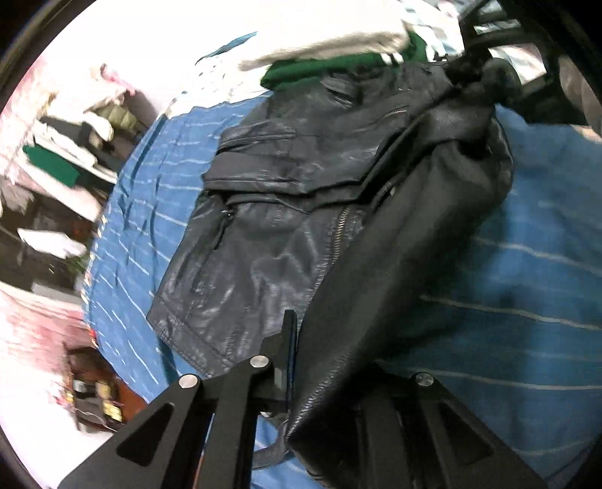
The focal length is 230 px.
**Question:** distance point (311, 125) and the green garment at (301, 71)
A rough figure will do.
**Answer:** I'd say 169 mm.

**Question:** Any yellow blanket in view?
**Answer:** No

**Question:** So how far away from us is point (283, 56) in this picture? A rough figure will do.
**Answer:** I'd estimate 322 mm.

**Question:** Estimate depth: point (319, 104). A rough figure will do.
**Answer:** About 295 mm from the camera.

